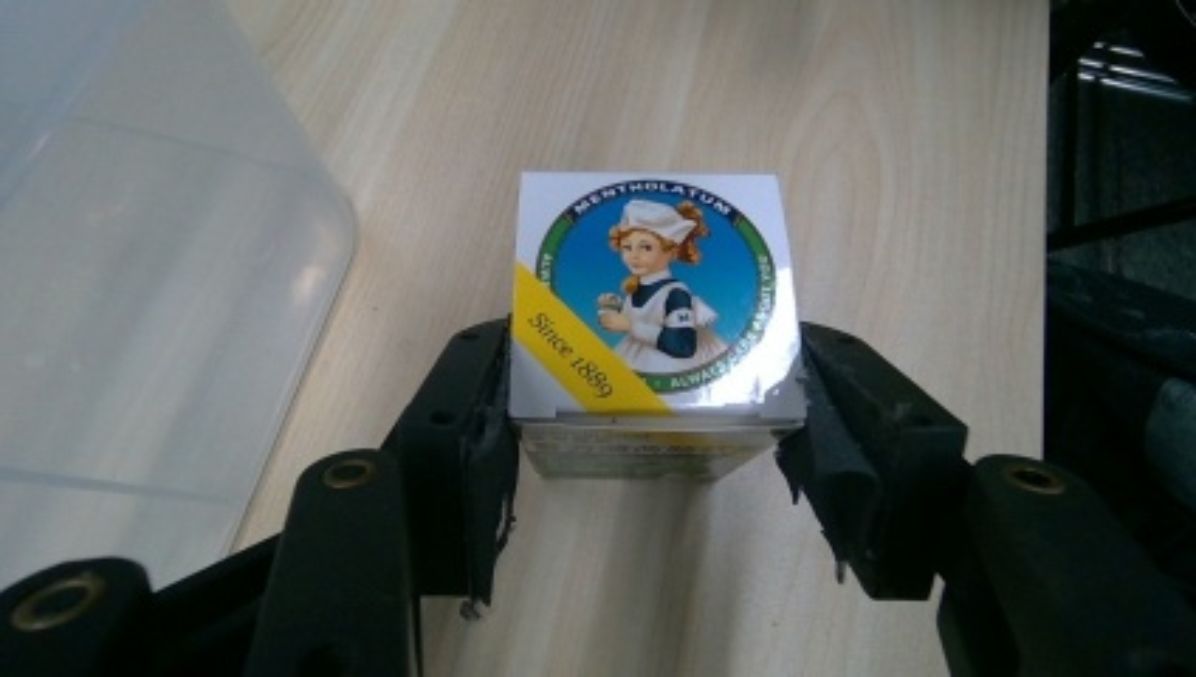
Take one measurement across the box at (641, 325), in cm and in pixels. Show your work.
True size ≈ 3.9 cm
Edge pixels: (511, 323), (796, 328)
Size in the image = √((796 - 511)² + (328 - 323)²) = 285 px
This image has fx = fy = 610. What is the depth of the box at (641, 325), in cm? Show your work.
Distance = focal length · true size / size in the image = 610 · 3.9 / 285 = 8.3 cm
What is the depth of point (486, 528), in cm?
7.8
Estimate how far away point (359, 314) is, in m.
0.165
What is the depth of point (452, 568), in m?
0.075
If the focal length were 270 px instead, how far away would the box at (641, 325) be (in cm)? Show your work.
Distance = focal length · true size / size in the image = 270 · 3.9 / 285 = 3.7 cm
